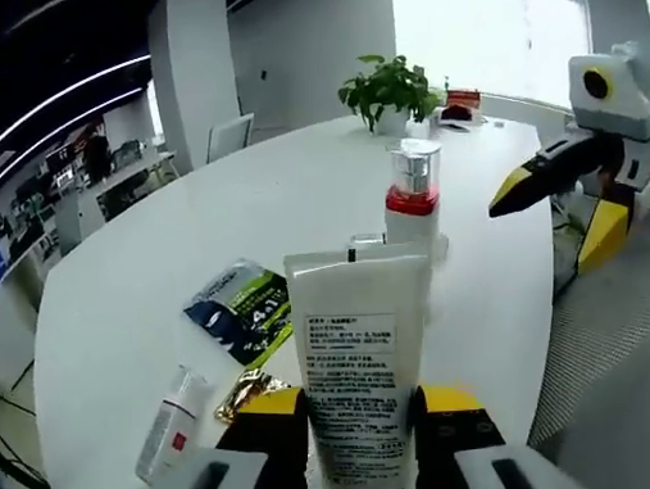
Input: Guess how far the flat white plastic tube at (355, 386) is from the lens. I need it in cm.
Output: 9.3 centimeters
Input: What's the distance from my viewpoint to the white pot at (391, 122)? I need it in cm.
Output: 95.0 centimeters
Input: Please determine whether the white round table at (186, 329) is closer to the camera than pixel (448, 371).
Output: No
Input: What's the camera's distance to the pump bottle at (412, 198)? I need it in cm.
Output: 18.8 centimeters
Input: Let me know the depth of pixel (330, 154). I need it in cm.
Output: 81.1 centimeters
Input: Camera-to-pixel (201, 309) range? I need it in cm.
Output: 31.0 centimeters
